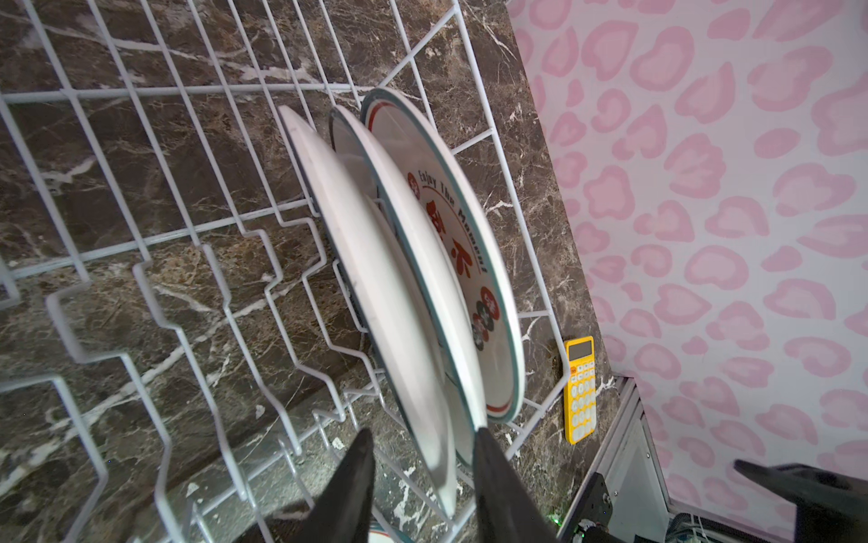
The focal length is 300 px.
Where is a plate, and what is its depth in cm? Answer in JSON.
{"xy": [444, 176], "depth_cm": 11.5}
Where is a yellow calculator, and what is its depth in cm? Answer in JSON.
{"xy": [580, 392], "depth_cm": 45.9}
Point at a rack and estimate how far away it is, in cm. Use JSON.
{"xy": [68, 95], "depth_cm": 17.7}
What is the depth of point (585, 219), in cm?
58.3
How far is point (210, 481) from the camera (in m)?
0.198
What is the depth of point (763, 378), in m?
0.479
